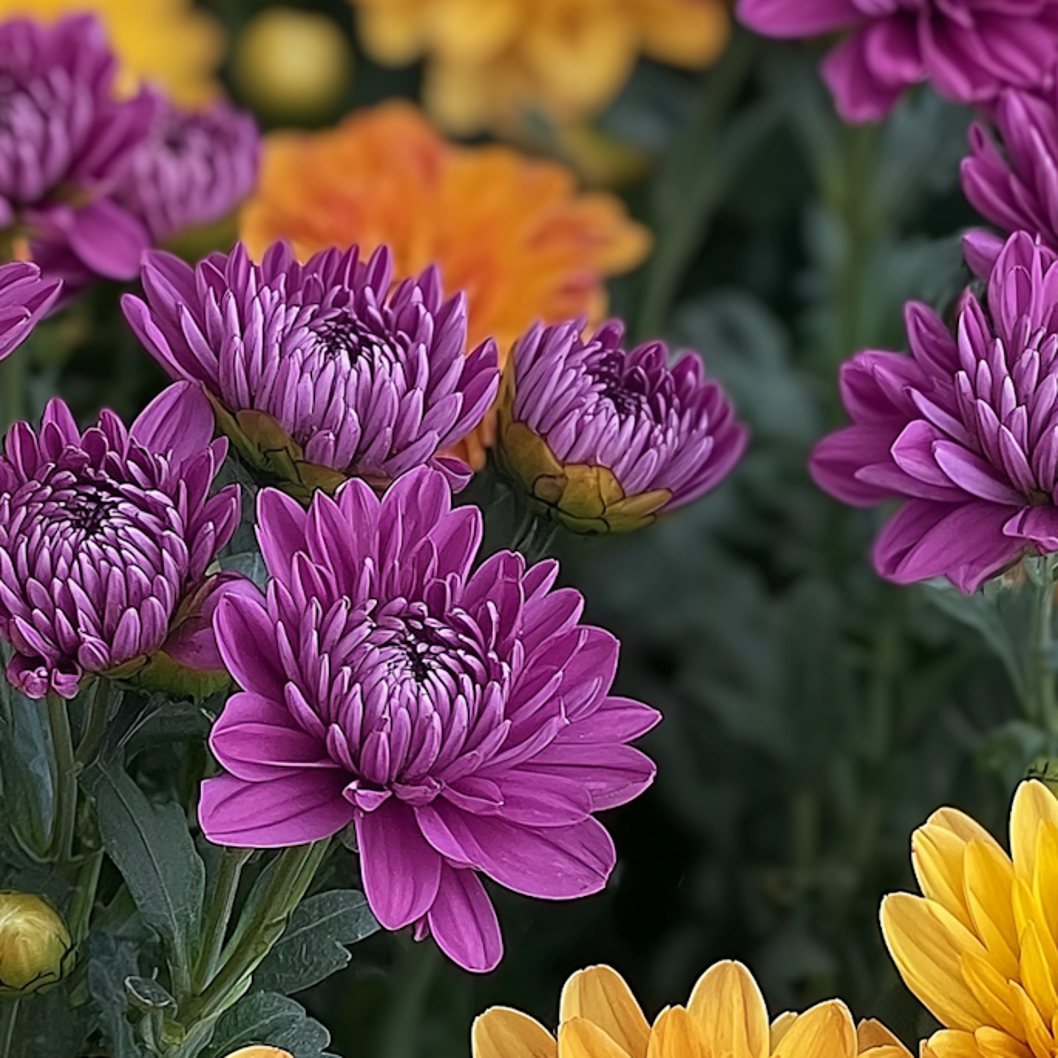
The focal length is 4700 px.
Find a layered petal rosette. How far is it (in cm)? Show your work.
Pixel: (420, 709)
Endpoints: (258, 504), (575, 895)
Size in the image = sqrt((575 - 258)**2 + (895 - 504)**2) = 503 px
Actual size ~ 4.5 cm
Distance = focal length * actual size / size in the image = 4700 * 4.5 / 503 = 42.0 cm
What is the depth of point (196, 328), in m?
0.445
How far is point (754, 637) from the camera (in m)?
0.581
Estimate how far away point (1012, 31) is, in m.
0.505
